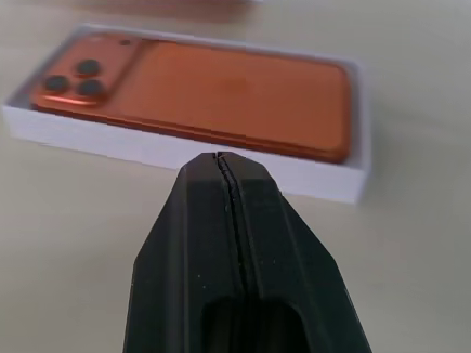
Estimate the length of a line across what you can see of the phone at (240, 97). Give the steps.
Actual size ≈ 15.7 cm
Endpoints: (50, 67), (351, 115)
Apparent size = √((351 − 50)² + (115 − 67)²) = 305 px
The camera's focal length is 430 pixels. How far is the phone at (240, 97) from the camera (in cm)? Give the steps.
Depth = focal length × actual size / apparent size = 430 × 15.7 / 305 = 22.1 cm
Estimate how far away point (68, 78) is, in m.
0.224
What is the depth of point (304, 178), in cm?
18.6
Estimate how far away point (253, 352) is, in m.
0.061
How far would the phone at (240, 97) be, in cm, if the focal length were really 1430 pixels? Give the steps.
Depth = focal length × actual size / apparent size = 1430 × 15.7 / 305 = 73.6 cm
